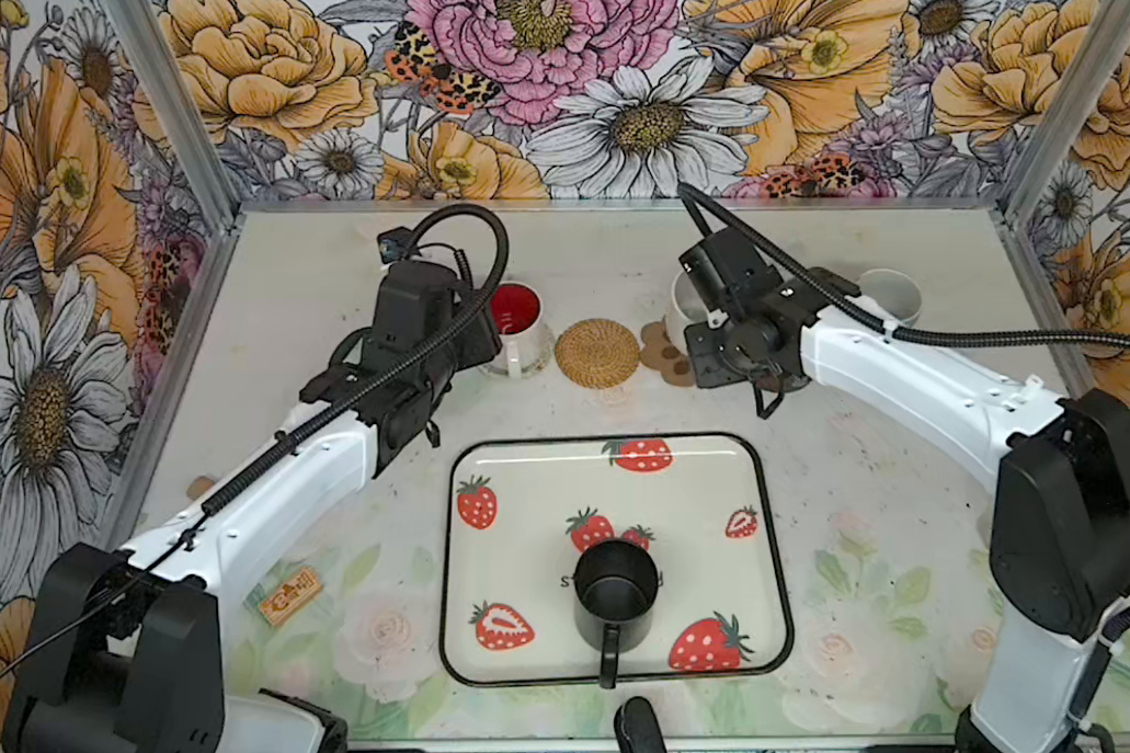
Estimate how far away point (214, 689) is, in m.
0.45
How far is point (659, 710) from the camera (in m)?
0.80
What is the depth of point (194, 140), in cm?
116.6
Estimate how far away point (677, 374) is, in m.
1.05
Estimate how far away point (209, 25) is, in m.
1.06
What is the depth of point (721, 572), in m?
0.88
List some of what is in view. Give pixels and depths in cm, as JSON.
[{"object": "tan wicker coaster", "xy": [598, 354], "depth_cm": 107.0}, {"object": "red mug", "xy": [523, 331], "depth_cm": 99.2}, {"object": "black mug", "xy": [615, 583], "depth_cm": 86.7}, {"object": "small wooden block", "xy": [289, 585], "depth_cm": 86.3}, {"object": "strawberry print serving tray", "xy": [521, 511], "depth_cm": 93.1}]
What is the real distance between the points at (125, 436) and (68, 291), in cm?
21.6
